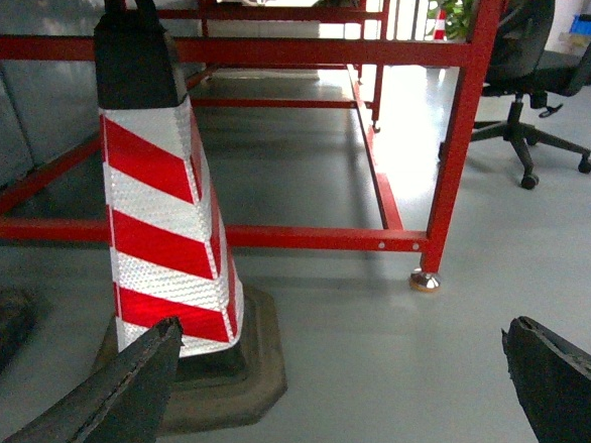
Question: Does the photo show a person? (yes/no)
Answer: no

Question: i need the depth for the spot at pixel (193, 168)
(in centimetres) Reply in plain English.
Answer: In camera coordinates, the spot at pixel (193, 168) has a depth of 60.0 centimetres.

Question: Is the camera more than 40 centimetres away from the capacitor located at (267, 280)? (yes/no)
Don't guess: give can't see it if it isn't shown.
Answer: can't see it

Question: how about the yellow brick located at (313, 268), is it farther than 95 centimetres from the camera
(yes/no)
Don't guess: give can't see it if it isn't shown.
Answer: can't see it

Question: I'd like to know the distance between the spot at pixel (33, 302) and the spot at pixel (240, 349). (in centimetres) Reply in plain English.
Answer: The spot at pixel (240, 349) lies at a distance from the spot at pixel (33, 302) of about 60.0 centimetres.

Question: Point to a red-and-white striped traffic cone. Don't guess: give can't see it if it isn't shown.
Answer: (166, 219)

